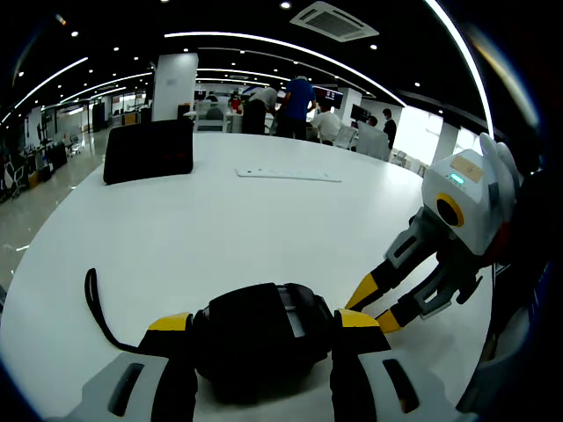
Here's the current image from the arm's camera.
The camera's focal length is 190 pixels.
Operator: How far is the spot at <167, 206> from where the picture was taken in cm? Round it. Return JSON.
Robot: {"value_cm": 27}
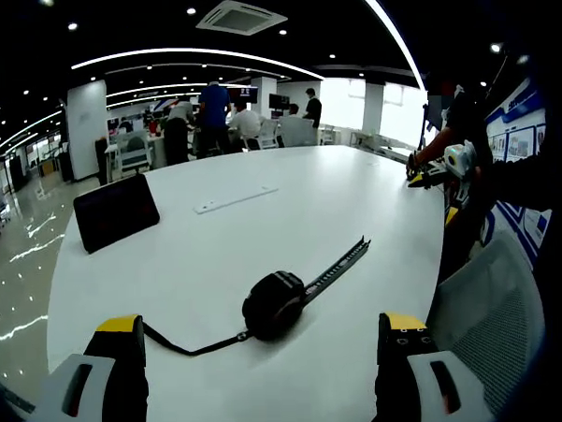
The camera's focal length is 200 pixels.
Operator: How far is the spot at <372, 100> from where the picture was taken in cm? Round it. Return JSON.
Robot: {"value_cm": 468}
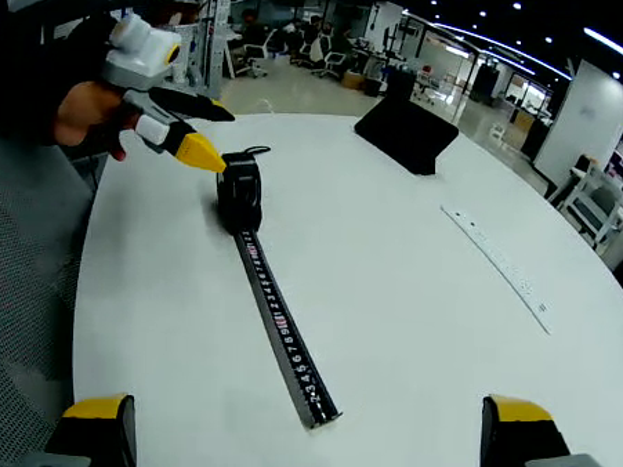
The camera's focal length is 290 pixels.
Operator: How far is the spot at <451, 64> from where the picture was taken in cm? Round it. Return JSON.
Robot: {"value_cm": 498}
